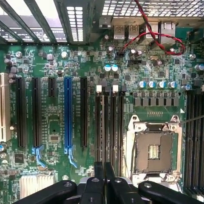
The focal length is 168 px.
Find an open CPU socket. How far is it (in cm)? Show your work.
Position in the image: (154, 150)
Edges: (124, 151), (181, 153)
Apparent size = √((181 - 124)² + (153 - 151)²) = 57 px
True size ≈ 8.0 cm
Depth = focal length · true size / apparent size = 168 · 8.0 / 57 = 23.6 cm
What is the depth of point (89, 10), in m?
0.130
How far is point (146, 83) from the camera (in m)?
0.223
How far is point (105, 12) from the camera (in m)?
0.173
